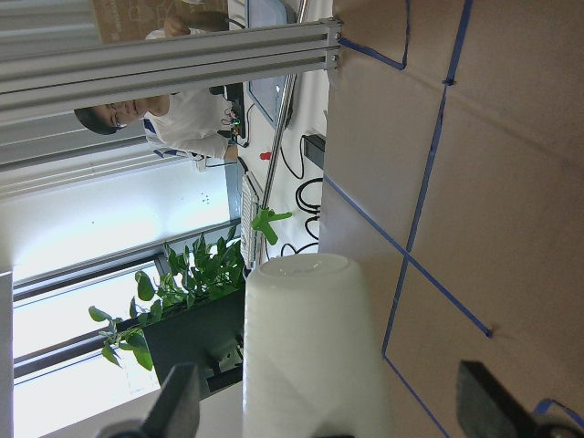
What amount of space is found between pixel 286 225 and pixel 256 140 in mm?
267

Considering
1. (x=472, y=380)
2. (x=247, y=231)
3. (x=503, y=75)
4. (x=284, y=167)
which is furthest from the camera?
(x=247, y=231)

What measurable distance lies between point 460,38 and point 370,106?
17.5 centimetres

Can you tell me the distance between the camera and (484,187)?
1.491 feet

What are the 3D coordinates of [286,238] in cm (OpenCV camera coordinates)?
(-2.3, 5.8, 125.4)

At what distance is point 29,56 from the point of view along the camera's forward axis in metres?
0.451

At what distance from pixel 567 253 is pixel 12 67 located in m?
0.582

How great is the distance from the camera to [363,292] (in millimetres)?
190

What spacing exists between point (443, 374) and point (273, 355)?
0.520 m

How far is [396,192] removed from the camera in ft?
1.950

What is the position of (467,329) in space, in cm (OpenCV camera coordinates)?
(22.2, 14.2, 54.2)

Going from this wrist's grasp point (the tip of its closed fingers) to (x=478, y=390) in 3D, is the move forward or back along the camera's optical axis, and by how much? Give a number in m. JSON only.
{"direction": "back", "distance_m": 0.032}

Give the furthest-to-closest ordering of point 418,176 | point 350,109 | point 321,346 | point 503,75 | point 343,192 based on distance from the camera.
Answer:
point 343,192 → point 350,109 → point 418,176 → point 503,75 → point 321,346

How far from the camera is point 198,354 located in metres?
1.151

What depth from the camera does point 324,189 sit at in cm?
78.9

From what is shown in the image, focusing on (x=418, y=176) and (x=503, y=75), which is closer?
(x=503, y=75)

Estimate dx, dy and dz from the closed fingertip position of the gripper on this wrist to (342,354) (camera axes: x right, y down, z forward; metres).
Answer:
(0.008, -0.002, 0.015)

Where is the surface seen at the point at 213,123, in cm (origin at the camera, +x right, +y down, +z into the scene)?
(-31.7, -37.8, 168.2)

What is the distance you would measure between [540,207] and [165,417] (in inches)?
15.68

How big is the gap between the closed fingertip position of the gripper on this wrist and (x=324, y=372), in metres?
0.013

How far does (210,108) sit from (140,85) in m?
1.161

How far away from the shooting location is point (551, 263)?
0.406 metres

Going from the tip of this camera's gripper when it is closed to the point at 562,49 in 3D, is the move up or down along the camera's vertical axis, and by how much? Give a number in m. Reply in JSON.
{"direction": "up", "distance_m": 0.196}

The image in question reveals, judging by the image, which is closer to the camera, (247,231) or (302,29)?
(302,29)

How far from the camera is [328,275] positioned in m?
0.182

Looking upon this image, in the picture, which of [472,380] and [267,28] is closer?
[472,380]

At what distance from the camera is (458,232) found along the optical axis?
0.507 meters
